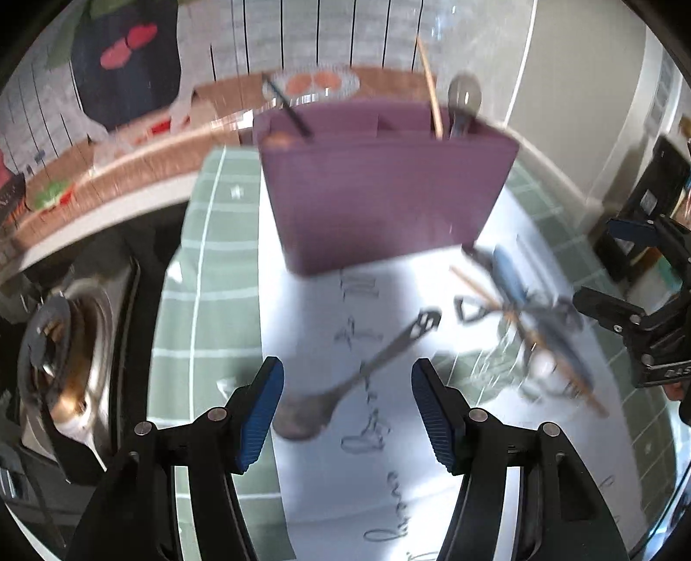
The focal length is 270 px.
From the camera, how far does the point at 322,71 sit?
24.5 centimetres

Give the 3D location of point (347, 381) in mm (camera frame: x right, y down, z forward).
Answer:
(1, 62, 156)

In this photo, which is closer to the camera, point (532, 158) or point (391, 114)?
point (391, 114)

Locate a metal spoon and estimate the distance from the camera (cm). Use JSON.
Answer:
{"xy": [465, 91], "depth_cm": 17.4}

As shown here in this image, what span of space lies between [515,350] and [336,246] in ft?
0.512

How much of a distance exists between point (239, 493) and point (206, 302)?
0.437 feet

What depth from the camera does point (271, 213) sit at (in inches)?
9.37

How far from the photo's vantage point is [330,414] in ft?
0.472

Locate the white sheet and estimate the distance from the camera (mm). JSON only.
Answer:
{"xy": [345, 475], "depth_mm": 120}

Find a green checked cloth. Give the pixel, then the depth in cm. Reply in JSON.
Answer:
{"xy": [206, 276], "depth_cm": 18.9}

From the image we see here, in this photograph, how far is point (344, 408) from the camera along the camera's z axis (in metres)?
0.146

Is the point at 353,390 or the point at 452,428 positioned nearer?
the point at 452,428

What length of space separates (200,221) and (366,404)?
8.10 inches

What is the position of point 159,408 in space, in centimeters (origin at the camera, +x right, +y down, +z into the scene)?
(-11.5, 7.8, 12.1)

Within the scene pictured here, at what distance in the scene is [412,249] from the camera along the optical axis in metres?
0.207

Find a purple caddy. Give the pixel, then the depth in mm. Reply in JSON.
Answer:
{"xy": [380, 193], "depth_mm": 154}

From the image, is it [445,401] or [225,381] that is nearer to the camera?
[445,401]

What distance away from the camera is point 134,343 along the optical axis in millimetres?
153

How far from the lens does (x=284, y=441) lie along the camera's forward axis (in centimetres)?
13.1

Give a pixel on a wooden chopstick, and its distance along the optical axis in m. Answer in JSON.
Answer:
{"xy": [429, 85], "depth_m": 0.175}

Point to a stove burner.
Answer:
[54, 345]

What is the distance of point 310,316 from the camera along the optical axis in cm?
18.2

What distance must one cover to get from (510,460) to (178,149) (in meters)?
0.402
